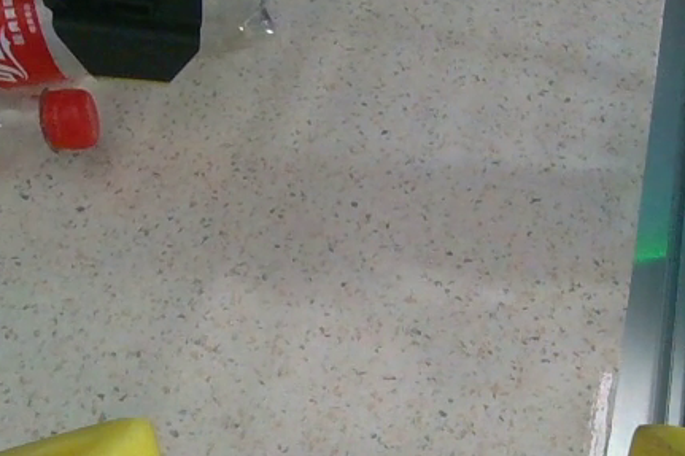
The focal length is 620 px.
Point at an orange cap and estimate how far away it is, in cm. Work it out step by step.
Location: (70, 119)
Opposite edges: (69, 89), (69, 150)
Size in the image = 150 − 89 = 61 px
True size ≈ 3.0 cm
Distance = focal length × true size ÷ size in the image = 620 × 3.0 ÷ 61 = 30.5 cm
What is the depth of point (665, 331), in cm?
33.1
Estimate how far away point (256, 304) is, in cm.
30.8
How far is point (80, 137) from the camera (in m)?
0.306
